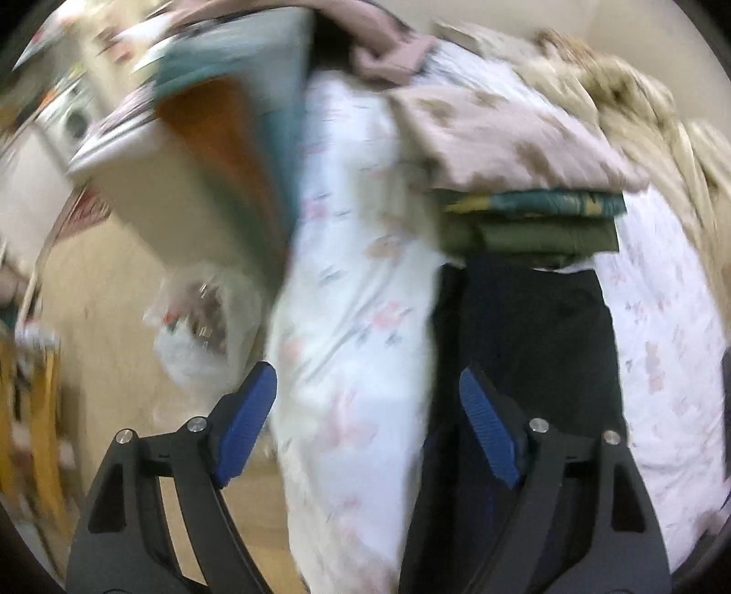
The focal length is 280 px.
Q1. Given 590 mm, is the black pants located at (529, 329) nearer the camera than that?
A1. Yep.

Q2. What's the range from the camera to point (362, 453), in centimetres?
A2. Around 19.3 cm.

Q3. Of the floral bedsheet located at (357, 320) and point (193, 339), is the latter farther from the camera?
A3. Yep.

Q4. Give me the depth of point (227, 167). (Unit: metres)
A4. It's 0.208 m away.

